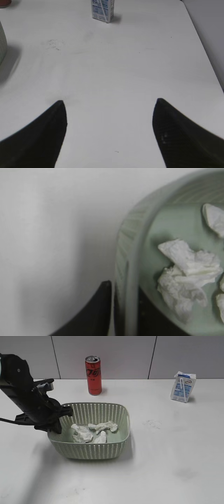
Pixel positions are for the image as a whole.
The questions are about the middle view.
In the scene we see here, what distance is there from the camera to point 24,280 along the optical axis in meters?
0.12

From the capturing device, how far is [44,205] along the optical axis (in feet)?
0.37

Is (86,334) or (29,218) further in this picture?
(29,218)

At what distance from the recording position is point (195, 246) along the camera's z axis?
0.431 feet

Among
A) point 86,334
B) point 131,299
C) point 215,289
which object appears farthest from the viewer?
point 215,289

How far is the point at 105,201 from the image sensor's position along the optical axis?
0.12 metres

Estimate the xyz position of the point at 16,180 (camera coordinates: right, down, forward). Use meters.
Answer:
(-0.054, -0.041, 0.108)

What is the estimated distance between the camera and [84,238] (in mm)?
121

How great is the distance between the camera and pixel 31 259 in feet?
0.39

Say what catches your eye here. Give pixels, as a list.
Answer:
- basket wall [132,255]

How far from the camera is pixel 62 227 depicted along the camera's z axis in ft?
0.39

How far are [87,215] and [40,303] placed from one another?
65 mm

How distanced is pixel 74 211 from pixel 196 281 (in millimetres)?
93

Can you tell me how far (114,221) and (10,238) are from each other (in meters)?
0.06

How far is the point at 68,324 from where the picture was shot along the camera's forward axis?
0.07 m

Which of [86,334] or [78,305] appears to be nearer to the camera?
[86,334]

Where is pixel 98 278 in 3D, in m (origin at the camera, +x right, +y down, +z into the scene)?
(-0.009, 0.018, 0.130)

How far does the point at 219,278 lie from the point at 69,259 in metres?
0.11
